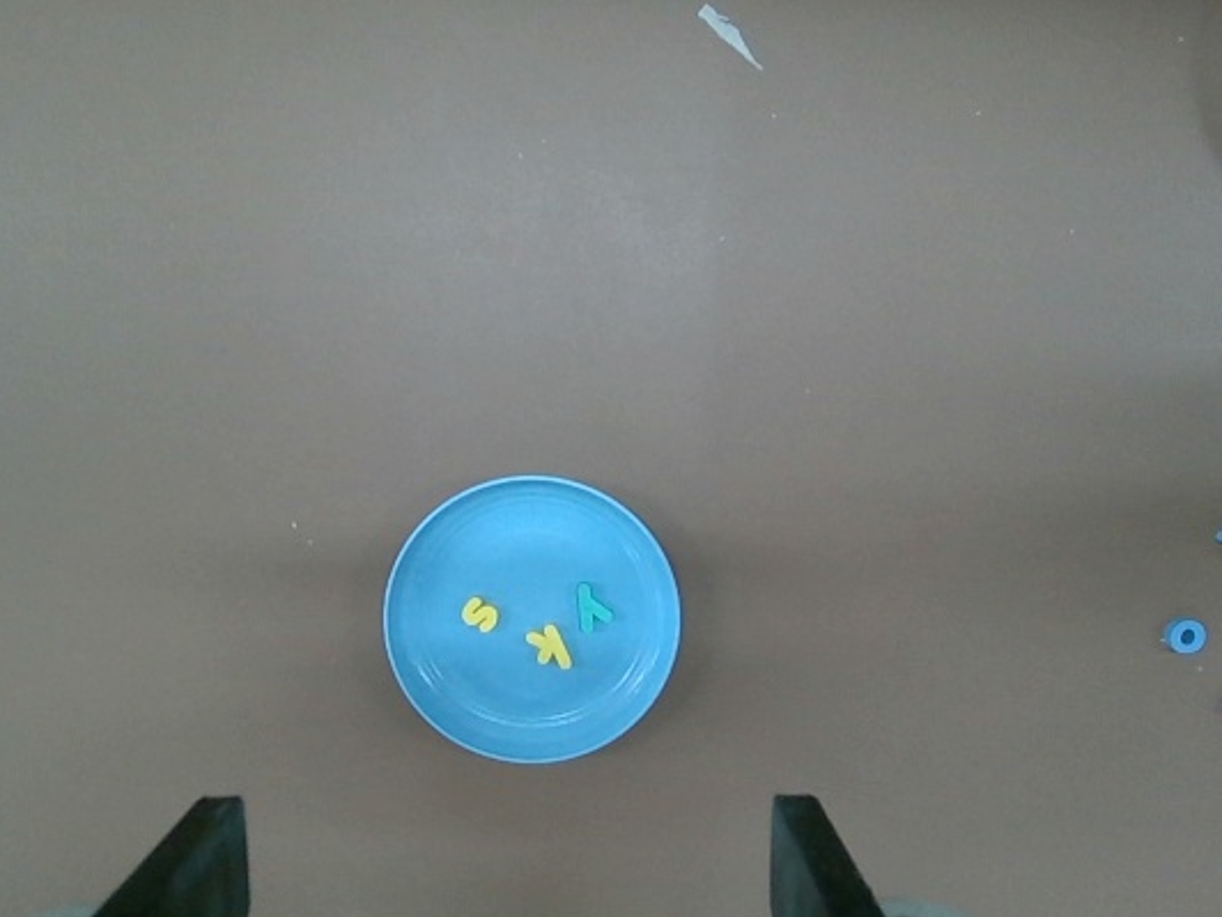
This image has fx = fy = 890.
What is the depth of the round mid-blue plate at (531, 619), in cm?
59.3
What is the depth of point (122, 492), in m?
0.60
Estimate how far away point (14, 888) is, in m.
0.64
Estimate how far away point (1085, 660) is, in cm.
62.8
